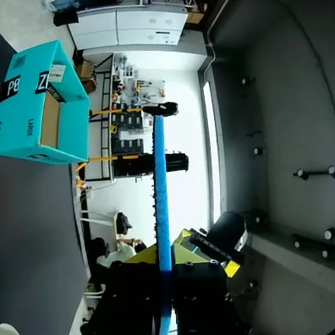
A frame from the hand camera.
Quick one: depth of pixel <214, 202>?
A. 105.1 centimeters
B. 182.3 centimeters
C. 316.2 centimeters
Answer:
C. 316.2 centimeters
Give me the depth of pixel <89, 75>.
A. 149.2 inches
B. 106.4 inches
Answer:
B. 106.4 inches
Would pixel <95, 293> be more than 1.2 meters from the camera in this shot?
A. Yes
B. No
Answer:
A. Yes
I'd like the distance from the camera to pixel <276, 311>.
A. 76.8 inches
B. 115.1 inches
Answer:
A. 76.8 inches
